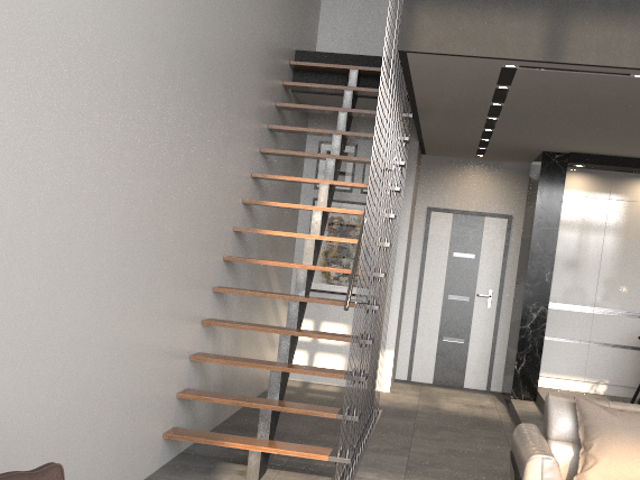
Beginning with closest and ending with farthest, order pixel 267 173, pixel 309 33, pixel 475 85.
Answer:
pixel 475 85, pixel 267 173, pixel 309 33

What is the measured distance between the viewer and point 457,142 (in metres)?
10.1

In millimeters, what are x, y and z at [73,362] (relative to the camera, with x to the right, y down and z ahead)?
(-1114, 554, 4365)

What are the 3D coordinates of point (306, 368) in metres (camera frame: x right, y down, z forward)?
(-0.09, 0.85, 6.45)

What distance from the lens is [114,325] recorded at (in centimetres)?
489

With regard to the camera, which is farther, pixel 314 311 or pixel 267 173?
pixel 314 311

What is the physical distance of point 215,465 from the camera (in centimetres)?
620

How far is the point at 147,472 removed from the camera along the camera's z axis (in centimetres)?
571

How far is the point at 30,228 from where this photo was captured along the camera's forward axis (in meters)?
3.80

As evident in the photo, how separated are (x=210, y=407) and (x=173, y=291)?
63.6 inches

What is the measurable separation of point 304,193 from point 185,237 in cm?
455

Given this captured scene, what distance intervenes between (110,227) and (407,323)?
7.27 meters

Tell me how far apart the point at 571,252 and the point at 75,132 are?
717 cm

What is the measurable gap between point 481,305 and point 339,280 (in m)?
1.97

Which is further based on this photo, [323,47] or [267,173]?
[323,47]

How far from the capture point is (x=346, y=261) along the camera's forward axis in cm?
1048

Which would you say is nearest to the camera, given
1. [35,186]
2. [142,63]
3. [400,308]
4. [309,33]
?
[35,186]

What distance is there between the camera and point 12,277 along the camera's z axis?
145 inches

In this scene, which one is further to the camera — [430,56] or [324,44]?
[324,44]

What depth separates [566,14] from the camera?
574cm

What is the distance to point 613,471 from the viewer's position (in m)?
4.86

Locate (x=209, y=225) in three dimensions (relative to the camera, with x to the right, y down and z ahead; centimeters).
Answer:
(-75, -9, 666)

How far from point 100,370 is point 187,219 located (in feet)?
5.19
